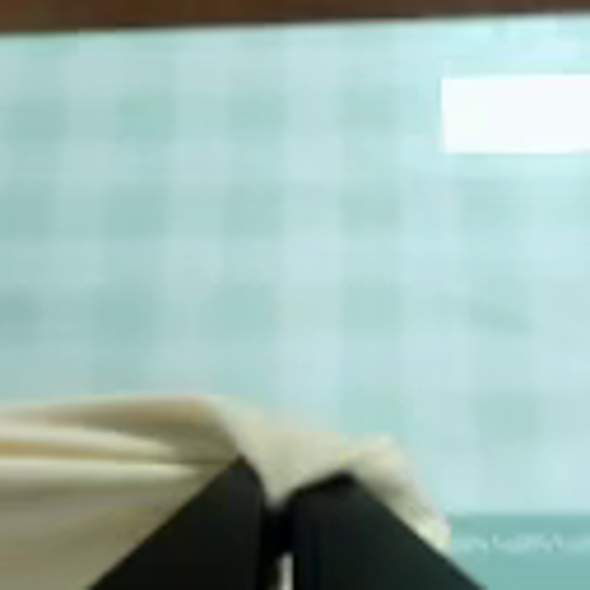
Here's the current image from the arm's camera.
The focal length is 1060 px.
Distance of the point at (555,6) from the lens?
The camera is 781 mm from the point at (555,6).
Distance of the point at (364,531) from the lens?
The camera is 155 mm from the point at (364,531).
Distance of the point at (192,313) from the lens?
The camera is 682 mm from the point at (192,313).
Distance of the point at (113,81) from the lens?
The camera is 764 mm from the point at (113,81).
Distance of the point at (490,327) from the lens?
The camera is 673 mm from the point at (490,327).
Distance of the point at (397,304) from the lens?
The camera is 682 mm from the point at (397,304).
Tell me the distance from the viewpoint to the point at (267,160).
Somewhere near 731 mm.
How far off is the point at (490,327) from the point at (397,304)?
Looks like 60 mm.
